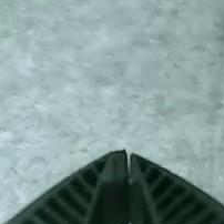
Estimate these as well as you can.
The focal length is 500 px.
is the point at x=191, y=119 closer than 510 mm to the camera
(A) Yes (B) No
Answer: A
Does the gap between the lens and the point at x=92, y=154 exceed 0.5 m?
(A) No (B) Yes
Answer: A
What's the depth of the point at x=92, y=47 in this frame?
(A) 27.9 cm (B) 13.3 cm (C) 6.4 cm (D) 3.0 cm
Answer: A
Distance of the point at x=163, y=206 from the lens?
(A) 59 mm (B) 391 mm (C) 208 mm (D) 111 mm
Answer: D
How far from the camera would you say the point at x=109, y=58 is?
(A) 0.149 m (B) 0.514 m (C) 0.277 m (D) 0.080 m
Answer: C
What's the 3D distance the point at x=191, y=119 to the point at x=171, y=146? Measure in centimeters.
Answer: 1.9 cm
